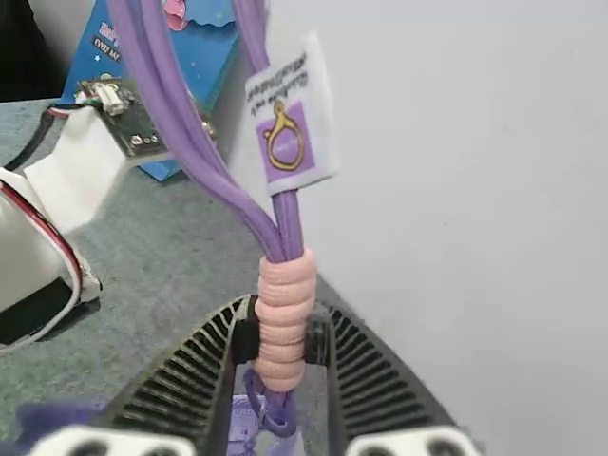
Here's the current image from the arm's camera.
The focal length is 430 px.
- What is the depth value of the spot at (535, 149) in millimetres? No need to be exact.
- Approx. 340 mm
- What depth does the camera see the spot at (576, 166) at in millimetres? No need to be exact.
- Approx. 324 mm
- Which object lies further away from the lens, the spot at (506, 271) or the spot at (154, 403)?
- The spot at (506, 271)
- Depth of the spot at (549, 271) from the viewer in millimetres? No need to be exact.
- Approx. 373 mm
